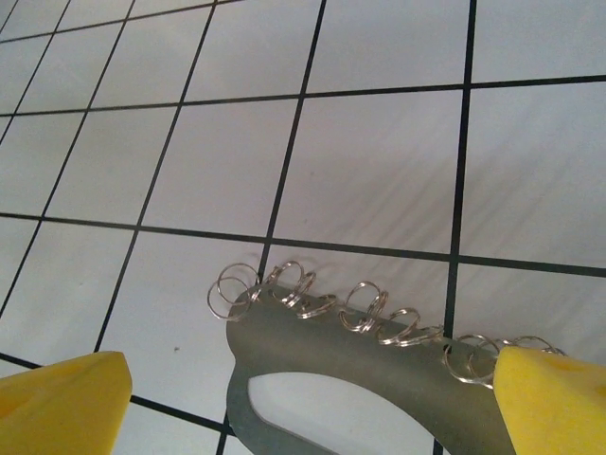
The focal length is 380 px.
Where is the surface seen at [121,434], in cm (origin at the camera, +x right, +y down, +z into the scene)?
(-10.0, 11.2, 20.4)

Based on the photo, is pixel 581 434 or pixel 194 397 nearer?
pixel 581 434

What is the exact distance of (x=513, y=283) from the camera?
166mm

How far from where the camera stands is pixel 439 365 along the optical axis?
164mm

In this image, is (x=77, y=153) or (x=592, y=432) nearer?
(x=592, y=432)

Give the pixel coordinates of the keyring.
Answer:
(330,346)

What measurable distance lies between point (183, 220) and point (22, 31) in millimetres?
356

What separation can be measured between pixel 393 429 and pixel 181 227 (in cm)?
16.7

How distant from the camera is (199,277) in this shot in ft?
0.731

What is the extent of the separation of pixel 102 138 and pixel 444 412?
0.994 ft

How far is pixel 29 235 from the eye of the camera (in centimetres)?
28.8

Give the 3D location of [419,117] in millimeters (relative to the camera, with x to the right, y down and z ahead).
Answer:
(66, -65, 211)

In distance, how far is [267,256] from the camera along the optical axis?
0.213m

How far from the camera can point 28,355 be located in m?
0.246

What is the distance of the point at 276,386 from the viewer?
18.6 centimetres

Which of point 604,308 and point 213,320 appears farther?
point 213,320

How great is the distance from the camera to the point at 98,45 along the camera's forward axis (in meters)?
0.349

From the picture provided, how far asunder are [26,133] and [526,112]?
0.398 m
